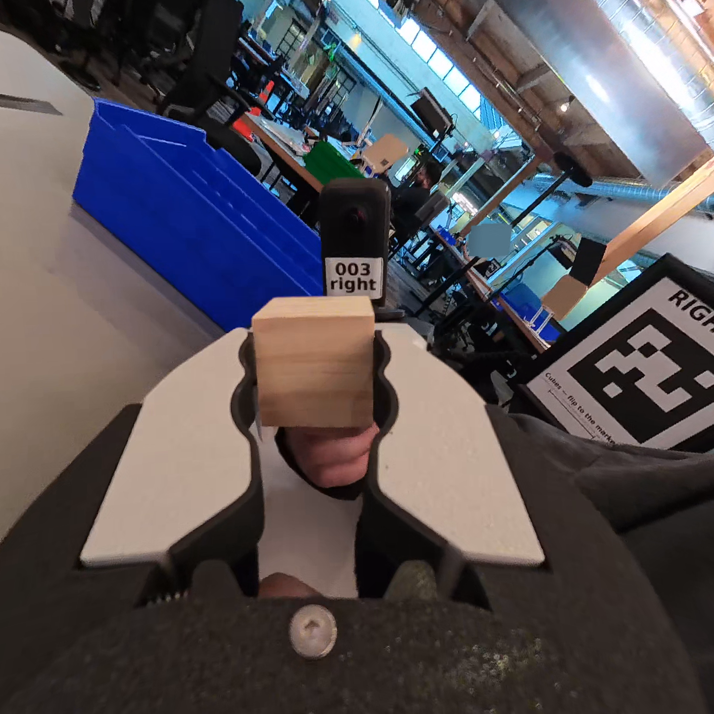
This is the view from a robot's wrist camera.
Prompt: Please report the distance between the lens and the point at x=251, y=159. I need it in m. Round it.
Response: The camera is 2.24 meters from the point at x=251, y=159.

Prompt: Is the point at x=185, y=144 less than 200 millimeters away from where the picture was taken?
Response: nope

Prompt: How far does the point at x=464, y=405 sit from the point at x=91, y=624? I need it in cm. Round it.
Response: Roughly 8 centimeters in a straight line.

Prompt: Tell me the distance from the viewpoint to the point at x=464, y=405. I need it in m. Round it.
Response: The depth is 0.10 meters.

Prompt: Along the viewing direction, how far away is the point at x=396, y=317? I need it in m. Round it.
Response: The camera is 0.24 meters from the point at x=396, y=317.

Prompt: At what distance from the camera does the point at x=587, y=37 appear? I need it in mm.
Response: Close to 3389 millimeters.

